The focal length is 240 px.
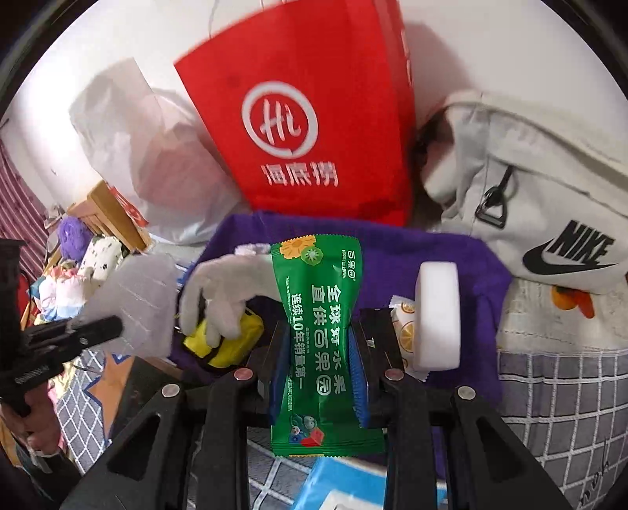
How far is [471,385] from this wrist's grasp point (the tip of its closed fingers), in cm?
13.0

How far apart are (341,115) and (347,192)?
0.282 feet

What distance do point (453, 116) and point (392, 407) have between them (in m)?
0.225

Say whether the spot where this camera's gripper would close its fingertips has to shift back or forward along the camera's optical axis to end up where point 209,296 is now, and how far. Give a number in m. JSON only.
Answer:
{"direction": "forward", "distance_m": 0.079}

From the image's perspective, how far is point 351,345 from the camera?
10.8cm

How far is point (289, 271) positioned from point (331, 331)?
4.0cm

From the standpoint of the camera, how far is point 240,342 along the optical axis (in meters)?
0.207

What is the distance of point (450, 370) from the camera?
0.165 meters

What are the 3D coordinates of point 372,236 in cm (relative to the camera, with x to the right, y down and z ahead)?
(5.8, -3.3, 25.5)

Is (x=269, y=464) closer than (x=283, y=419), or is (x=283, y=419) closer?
(x=283, y=419)

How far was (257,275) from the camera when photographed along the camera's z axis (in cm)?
24.0

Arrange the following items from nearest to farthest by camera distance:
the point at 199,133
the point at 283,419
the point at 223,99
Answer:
the point at 283,419
the point at 223,99
the point at 199,133

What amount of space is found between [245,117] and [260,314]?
0.697 ft

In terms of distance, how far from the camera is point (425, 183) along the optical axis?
228 mm

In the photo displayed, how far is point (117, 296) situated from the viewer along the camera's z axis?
14.9 cm

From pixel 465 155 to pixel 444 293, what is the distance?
132mm

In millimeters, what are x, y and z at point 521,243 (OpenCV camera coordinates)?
(196, -23, 172)

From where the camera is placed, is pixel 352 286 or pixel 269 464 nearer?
pixel 352 286

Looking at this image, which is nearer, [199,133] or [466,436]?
[466,436]

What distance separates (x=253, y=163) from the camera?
0.266 m

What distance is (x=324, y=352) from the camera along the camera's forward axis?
0.367 ft

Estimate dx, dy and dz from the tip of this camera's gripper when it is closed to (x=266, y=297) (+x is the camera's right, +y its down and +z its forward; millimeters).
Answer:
(-58, -3, 128)

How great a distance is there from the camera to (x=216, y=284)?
0.688ft

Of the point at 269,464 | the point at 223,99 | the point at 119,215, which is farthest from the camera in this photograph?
the point at 119,215

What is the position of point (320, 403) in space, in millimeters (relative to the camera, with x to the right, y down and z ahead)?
(0, 66, 103)

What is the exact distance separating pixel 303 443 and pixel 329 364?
0.144 feet

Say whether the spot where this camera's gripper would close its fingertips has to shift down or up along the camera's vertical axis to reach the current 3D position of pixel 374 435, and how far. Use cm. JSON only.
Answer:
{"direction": "down", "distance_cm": 4.3}
